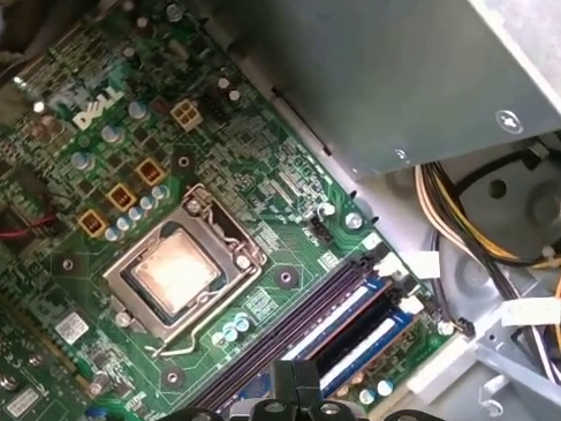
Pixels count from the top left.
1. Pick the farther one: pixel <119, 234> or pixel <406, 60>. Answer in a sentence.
Ranking pixel <119, 234> and pixel <406, 60> by depth, the farther comes out as pixel <119, 234>.
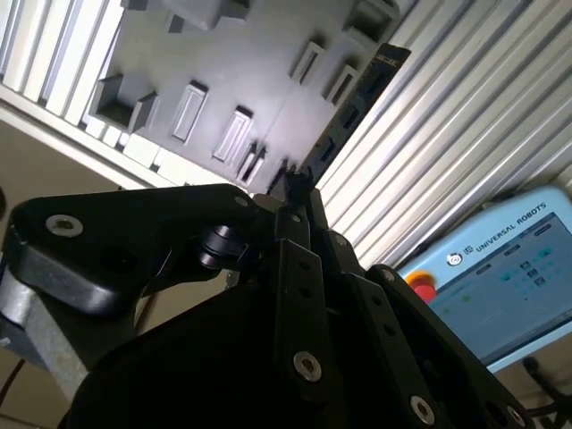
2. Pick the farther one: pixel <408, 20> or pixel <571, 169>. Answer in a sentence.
Ranking pixel <408, 20> and pixel <571, 169> by depth, the farther comes out as pixel <571, 169>.
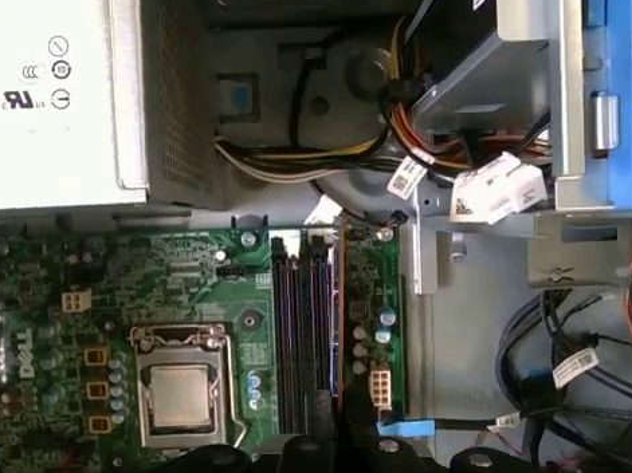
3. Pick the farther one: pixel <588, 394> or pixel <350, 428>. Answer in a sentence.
Ranking pixel <588, 394> and pixel <350, 428> by depth, the farther comes out as pixel <588, 394>.
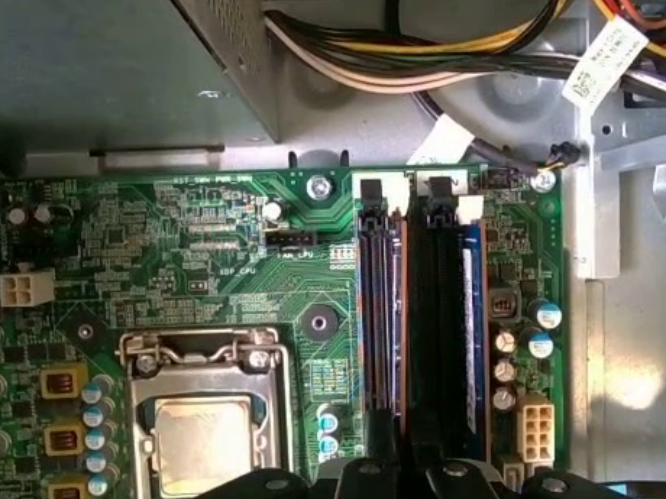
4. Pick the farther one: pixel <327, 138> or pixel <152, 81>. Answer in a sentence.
Ranking pixel <327, 138> and pixel <152, 81> by depth, the farther comes out as pixel <327, 138>.
